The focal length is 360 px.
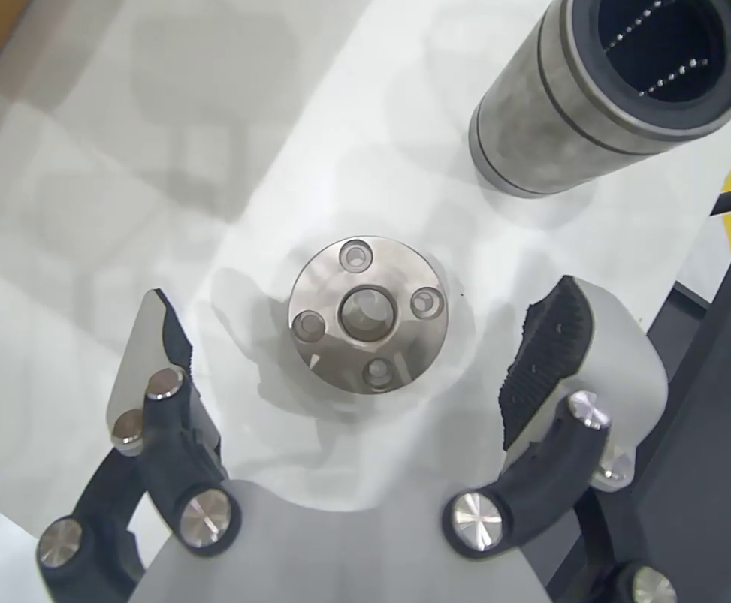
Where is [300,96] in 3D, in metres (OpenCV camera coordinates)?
(-0.028, -0.086, 0.142)

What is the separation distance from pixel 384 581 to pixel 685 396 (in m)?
0.452

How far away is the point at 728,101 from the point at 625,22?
0.040 meters

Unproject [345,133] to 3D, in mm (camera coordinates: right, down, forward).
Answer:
(-9, -70, 144)

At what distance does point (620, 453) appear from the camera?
7.8cm

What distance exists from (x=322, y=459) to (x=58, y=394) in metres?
0.119

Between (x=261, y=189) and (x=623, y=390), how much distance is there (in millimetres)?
137

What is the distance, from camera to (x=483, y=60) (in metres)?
0.142

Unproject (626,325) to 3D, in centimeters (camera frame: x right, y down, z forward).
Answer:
(6.1, 0.6, 8.5)

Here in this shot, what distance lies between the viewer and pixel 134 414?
7.9cm

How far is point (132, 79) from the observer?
14.0 centimetres

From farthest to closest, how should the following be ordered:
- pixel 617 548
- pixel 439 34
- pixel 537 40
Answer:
pixel 439 34, pixel 537 40, pixel 617 548

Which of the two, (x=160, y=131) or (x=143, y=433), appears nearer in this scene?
(x=143, y=433)

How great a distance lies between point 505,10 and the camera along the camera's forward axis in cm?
14.0

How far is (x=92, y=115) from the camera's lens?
141 millimetres

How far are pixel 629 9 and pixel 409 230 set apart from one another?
0.097 meters

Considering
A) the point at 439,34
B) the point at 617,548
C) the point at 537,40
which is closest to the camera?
the point at 617,548

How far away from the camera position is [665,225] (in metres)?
0.148

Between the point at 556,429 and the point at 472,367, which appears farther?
the point at 472,367

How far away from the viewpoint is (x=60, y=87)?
140 mm

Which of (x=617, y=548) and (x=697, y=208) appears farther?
(x=697, y=208)

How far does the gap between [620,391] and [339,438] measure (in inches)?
4.27

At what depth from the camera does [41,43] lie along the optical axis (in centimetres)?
13.7
